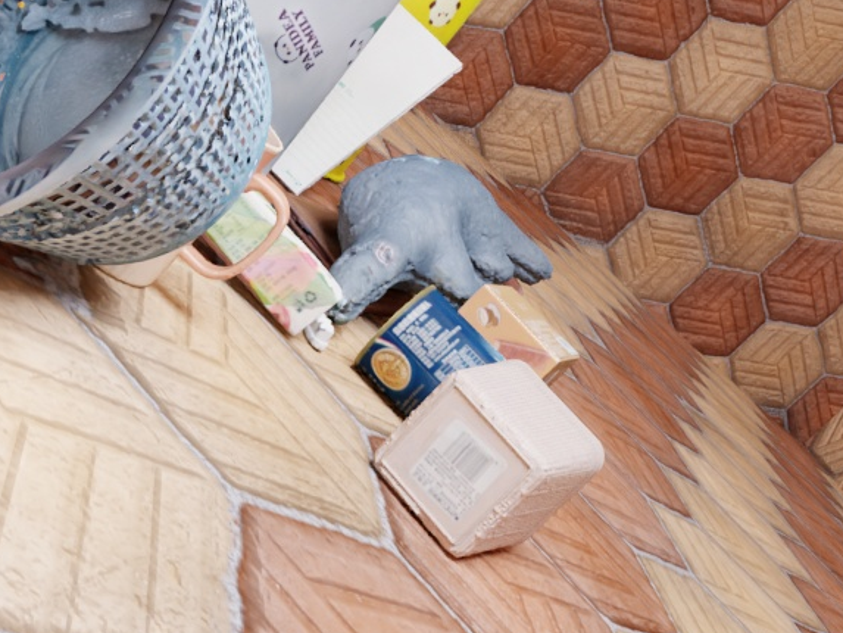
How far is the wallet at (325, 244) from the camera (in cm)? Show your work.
Edges: (293, 196), (395, 311)
Real span ≈ 12.3 cm
Span in the image = sqrt((395 - 293)^2 + (311 - 196)^2) = 154 px
Focal length ≈ 1350 px
Distance from the camera = focal length * real span / span in the image = 1350 * 12.3 / 154 = 107.8 cm
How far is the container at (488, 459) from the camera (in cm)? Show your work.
Edges: (420, 520), (556, 395)
Real span ≈ 10.9 cm
Span in the image = sqrt((556 - 420)^2 + (520 - 395)^2) = 185 px
Distance from the camera = focal length * real span / span in the image = 1350 * 10.9 / 185 = 79.5 cm
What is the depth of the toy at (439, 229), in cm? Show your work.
Edges: (330, 267), (552, 267)
Real span ≈ 17.3 cm
Span in the image = 552 - 330 = 222 px
Distance from the camera = focal length * real span / span in the image = 1350 * 17.3 / 222 = 105.2 cm
